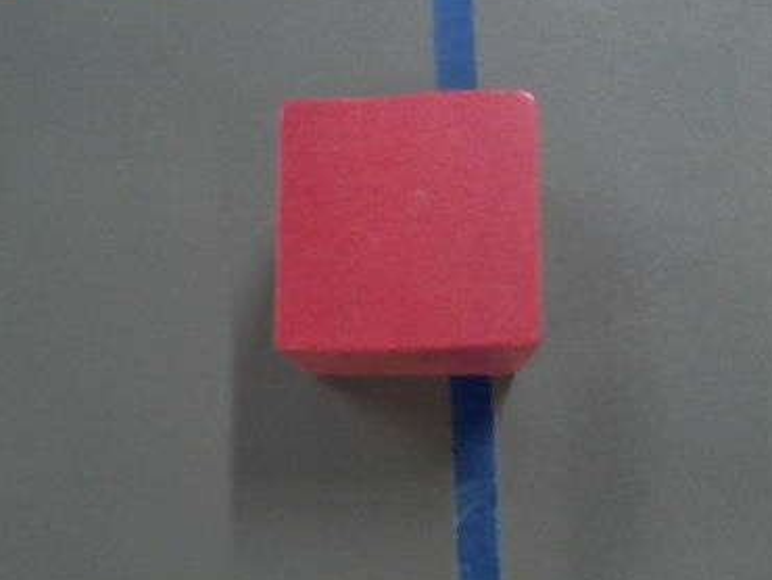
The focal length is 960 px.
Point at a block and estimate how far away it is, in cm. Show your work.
Location: (407, 236)
Endpoints: (278, 232), (541, 232)
Size in the image = 541 - 278 = 263 px
Actual size ~ 5.0 cm
Distance = focal length * actual size / size in the image = 960 * 5.0 / 263 = 18.3 cm
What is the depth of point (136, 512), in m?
0.235
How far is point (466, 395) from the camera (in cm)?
22.9
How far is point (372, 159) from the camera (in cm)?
18.6
